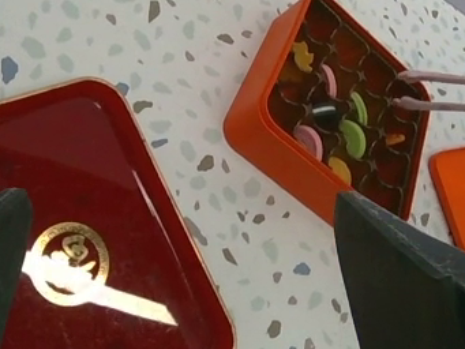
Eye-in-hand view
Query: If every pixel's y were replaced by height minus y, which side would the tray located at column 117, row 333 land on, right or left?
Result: left
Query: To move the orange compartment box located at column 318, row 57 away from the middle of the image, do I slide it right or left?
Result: right
